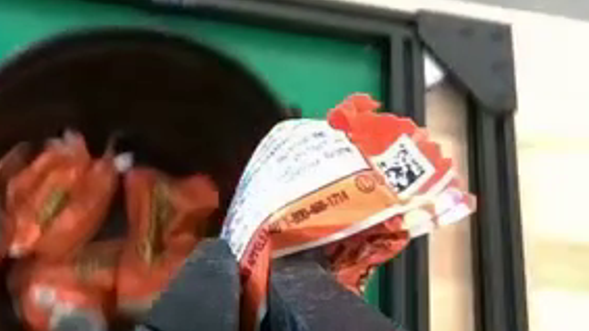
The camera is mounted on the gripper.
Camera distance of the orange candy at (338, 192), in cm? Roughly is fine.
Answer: About 11 centimeters.
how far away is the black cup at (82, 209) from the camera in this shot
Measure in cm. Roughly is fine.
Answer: About 31 centimeters.
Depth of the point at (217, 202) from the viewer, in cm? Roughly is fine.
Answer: About 34 centimeters.
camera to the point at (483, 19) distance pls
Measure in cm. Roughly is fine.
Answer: About 43 centimeters.
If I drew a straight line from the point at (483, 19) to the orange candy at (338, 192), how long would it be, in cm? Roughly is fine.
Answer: About 35 centimeters.
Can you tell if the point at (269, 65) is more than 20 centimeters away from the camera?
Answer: Yes.
